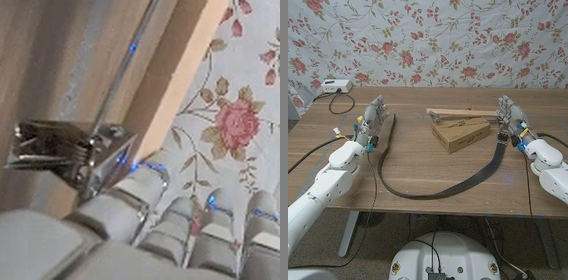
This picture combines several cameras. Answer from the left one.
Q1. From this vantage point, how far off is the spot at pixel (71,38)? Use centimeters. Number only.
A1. 24

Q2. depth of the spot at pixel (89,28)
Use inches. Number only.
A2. 10

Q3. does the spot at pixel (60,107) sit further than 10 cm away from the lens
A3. Yes.

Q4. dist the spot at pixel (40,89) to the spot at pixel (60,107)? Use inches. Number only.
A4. 1

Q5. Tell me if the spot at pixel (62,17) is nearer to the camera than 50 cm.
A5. Yes.

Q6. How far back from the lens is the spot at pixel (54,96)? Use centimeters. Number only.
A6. 24

